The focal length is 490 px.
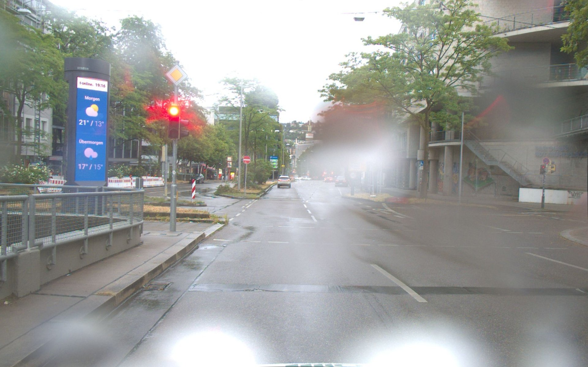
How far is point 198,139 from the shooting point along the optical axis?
262 feet

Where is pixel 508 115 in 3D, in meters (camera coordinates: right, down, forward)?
(22.11, -6.53, 52.05)

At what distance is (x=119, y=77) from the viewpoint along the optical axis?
52.0 meters

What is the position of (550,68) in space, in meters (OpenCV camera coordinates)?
(23.80, -10.11, 46.69)

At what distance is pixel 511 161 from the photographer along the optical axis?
41.3m

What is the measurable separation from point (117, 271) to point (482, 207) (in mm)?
28217

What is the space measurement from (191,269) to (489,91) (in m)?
38.6

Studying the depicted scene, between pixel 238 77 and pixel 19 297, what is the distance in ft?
142

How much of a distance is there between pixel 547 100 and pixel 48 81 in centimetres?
4136

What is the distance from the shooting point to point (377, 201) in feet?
120

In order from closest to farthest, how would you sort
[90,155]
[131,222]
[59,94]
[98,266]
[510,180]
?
1. [98,266]
2. [131,222]
3. [90,155]
4. [59,94]
5. [510,180]

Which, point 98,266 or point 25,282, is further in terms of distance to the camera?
point 98,266

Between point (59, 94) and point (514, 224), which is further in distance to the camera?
point (59, 94)

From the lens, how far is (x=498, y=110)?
52498 mm

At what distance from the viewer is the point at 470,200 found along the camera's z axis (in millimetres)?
36564

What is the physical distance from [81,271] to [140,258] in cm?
139

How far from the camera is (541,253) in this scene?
1129cm

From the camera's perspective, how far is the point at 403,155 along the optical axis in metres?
70.4

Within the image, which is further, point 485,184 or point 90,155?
point 485,184

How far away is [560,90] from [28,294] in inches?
1661

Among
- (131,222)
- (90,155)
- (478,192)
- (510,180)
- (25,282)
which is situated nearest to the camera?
(25,282)

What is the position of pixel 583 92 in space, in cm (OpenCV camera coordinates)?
(2317, -682, 4017)

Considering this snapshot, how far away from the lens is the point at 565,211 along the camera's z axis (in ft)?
96.4
